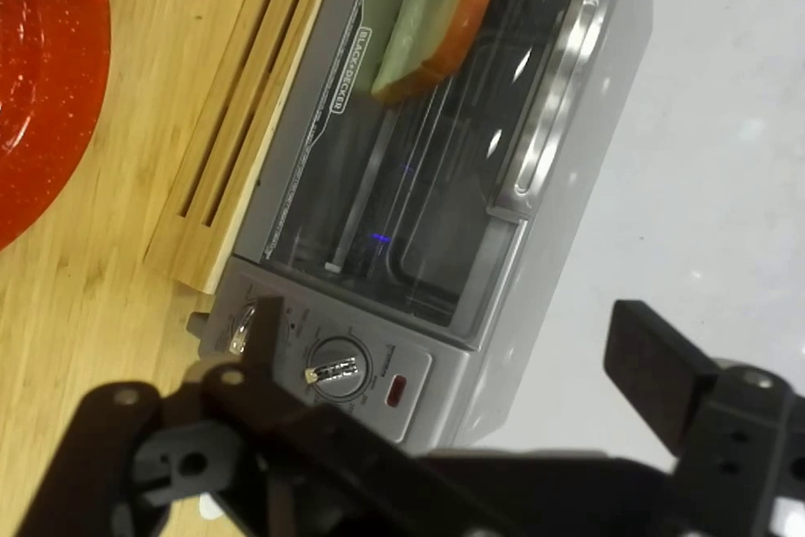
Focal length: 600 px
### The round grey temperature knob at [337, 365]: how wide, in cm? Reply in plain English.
3.7 centimetres

